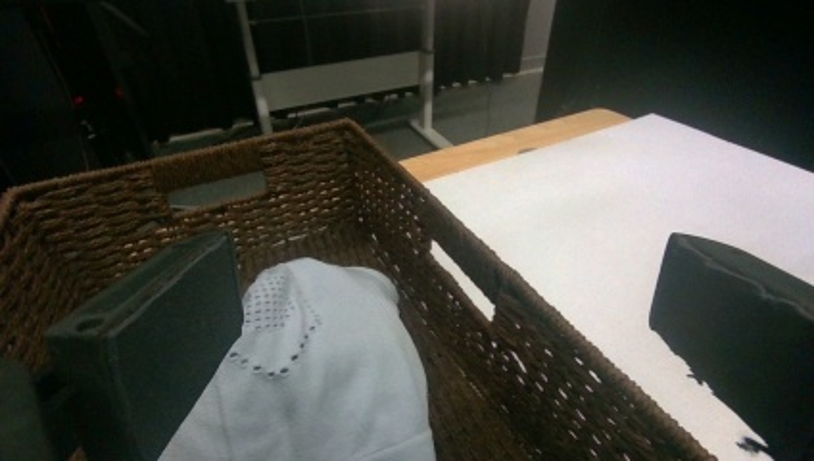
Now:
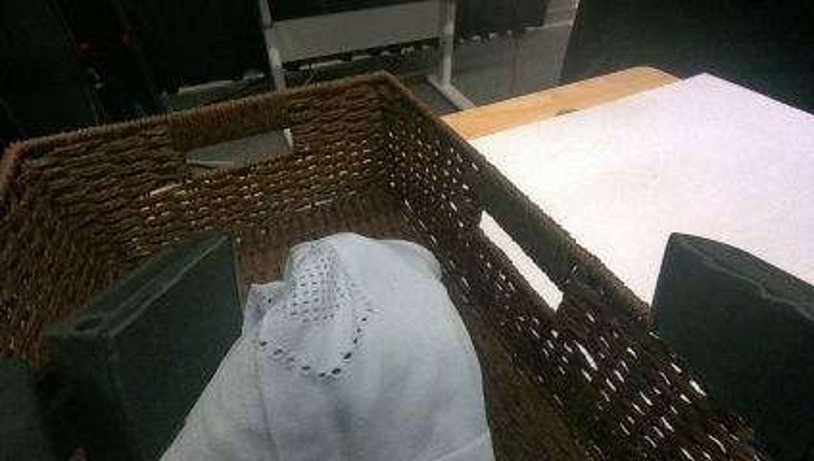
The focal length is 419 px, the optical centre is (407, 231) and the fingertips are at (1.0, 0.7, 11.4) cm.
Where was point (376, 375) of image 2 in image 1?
[321, 375]
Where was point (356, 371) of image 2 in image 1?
[302, 371]
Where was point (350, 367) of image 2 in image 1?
[296, 368]
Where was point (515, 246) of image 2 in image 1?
[457, 268]
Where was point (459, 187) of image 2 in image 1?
[411, 218]
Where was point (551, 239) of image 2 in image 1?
[481, 257]
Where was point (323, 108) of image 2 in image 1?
[293, 152]
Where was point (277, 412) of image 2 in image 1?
[232, 407]
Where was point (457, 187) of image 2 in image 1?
[410, 218]
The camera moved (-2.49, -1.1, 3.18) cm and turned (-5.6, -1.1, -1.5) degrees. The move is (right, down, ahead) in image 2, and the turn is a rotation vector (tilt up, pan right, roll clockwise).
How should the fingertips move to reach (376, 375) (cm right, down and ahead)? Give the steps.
In image 1: (321, 375)
Lens distortion: small
Corrected for the turn = (321, 375) rotated by (5.6, 1.1, 1.5) degrees = (329, 328)
Disparity in x = 329 - 376 = -47 px
Pixels from centre = 329 - 407 = -78 px
Depth = (focal length * move right - pixels from centre * move ahead) / disparity = (419 * (-2.49) - (-78) * 3.18) / (-47) = (-1043.31 - (-248.04)) / (-47) = -795.27 / (-47) = 16.9 cm
Right of the camera = (x - centre x) * depth / focal length = (376 - 407) * 16.9 / 419 = -1.3 cm
Down from the camera = (y - centre y) * depth / focal length = (375 - 231) * 16.9 / 419 = 5.8 cm
Offset = (right, down, depth) - fingertips = (-1.3, 5.8, 16.9) - (1.0, 0.7, 11.4) = (-2.3, 5.1, 5.5) cm
Would the fingertips close on that exact spot? no
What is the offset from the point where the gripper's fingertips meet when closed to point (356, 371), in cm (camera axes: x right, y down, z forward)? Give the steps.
In image 1: (302, 371)
Lens distortion: small
Corrected for the turn = (302, 371) rotated by (5.6, 1.1, 1.5) degrees = (310, 324)
Disparity in y = 324 - 371 = -47 px
Pixels from centre = 324 - 231 = 93 px
Depth = (focal length * move down - pixels from centre * move ahead) / disparity = (419 * (-1.1) - 93 * 3.18) / (-47) = (-460.9 - 295.74) / (-47) = -756.64 / (-47) = 16.1 cm
Right of the camera = (x - centre x) * depth / focal length = (356 - 407) * 16.1 / 419 = -2.0 cm
Down from the camera = (y - centre y) * depth / focal length = (371 - 231) * 16.1 / 419 = 5.4 cm
Offset = (right, down, depth) - fingertips = (-2.0, 5.4, 16.1) - (1.0, 0.7, 11.4) = (-3.0, 4.7, 4.7) cm
Would the fingertips close on that exact spot? no
